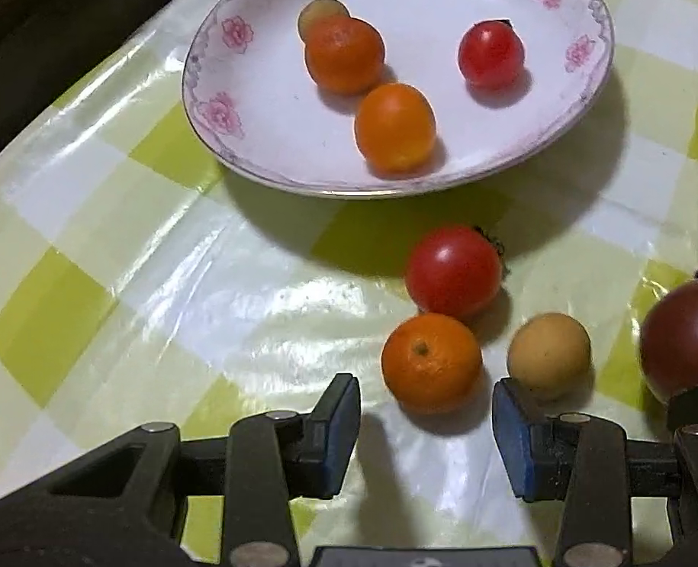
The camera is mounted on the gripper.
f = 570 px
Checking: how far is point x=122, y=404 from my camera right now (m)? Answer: 0.197
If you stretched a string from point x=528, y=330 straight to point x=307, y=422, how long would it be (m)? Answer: 0.079
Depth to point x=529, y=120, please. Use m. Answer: 0.211
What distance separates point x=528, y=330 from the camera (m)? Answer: 0.166
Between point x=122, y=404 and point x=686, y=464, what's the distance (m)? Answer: 0.183
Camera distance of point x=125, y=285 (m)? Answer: 0.222
